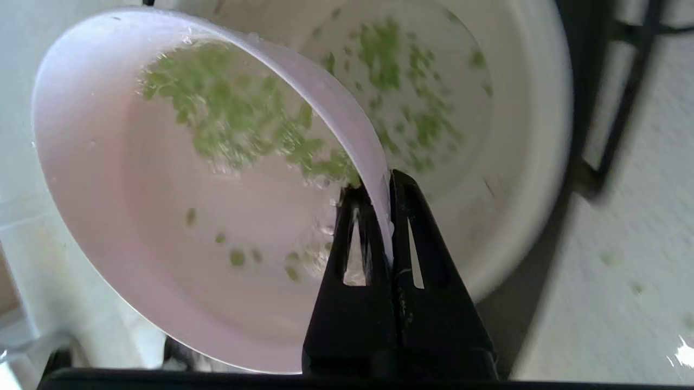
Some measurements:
Pixel x=257, y=325 is how far from the camera in centimeters? Answer: about 19.3 centimetres
Guess how far pixel x=119, y=171 is from the lens. (Unit: centimeters) Answer: about 18.2 centimetres
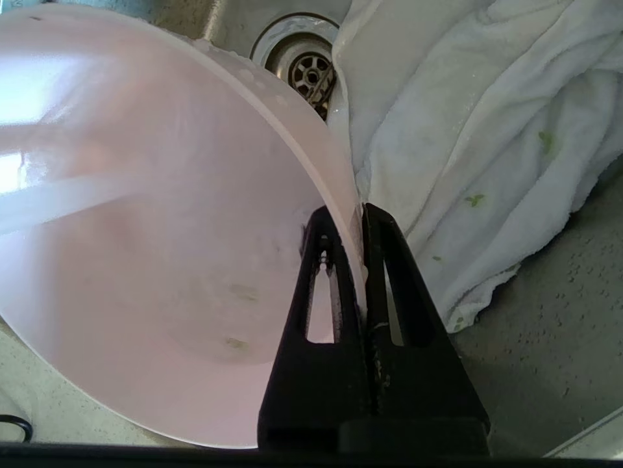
Pixel x=84, y=337 is how far from the camera in centimeters? Answer: about 19.1 centimetres
Guess how far pixel x=384, y=81 is from the lens. (Unit: centimeters) Answer: about 36.0 centimetres
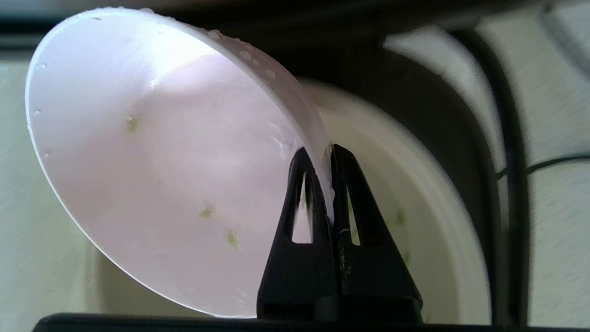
Pixel x=237, y=190 is how far from the camera in centimeters? Answer: about 20.1 centimetres
Guess how far pixel x=172, y=283 is from the lens. (Unit: centimeters) Answer: about 18.0 centimetres
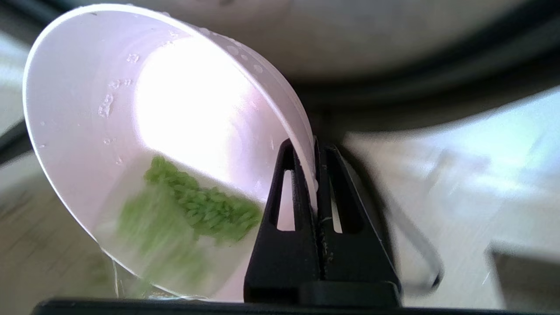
Pixel x=117, y=159 is how far from the camera in centimeters? Answer: about 19.3 centimetres
Guess how far pixel x=86, y=137 is from the lens. (Unit: centimeters) Answer: about 17.6 centimetres
